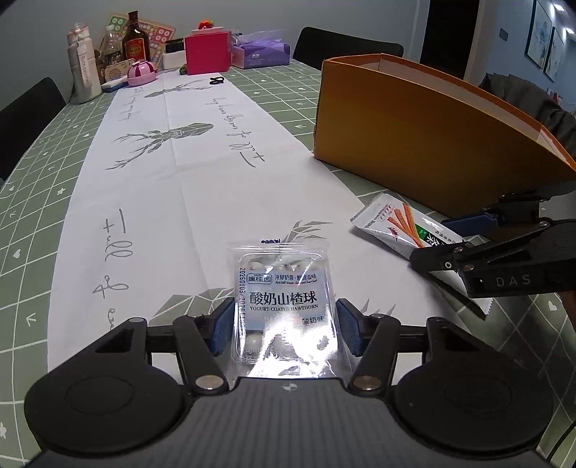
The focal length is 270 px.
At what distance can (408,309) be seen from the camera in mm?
172

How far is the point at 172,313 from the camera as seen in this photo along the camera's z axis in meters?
0.160

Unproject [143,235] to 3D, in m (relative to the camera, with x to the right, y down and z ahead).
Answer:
(-0.124, -0.004, 0.204)

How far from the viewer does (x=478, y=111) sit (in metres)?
0.163

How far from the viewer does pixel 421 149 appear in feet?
0.715

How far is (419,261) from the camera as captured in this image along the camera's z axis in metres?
0.183

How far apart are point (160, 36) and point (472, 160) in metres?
1.008

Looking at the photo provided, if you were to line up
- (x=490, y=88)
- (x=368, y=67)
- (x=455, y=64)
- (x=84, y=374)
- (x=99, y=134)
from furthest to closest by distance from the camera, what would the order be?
1. (x=455, y=64)
2. (x=490, y=88)
3. (x=99, y=134)
4. (x=368, y=67)
5. (x=84, y=374)

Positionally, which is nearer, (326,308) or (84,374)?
(84,374)

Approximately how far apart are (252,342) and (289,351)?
20mm

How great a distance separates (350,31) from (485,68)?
60.92 inches

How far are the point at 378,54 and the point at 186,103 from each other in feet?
1.131

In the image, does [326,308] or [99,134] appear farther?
[99,134]

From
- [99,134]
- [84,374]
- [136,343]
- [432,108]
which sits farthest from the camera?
[99,134]

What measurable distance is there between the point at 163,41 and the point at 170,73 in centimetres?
20.6

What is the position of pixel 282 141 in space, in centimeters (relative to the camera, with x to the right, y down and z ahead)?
(-1.0, -12.4, 32.0)

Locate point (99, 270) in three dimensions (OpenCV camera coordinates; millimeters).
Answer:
(-154, 24, 177)

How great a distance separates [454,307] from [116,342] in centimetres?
20.9

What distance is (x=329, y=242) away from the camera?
21.0 centimetres

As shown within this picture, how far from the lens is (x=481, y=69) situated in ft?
4.806

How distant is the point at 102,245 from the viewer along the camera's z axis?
19.4 cm

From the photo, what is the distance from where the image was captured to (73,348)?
13.0 cm

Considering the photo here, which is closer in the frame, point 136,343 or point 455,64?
point 136,343
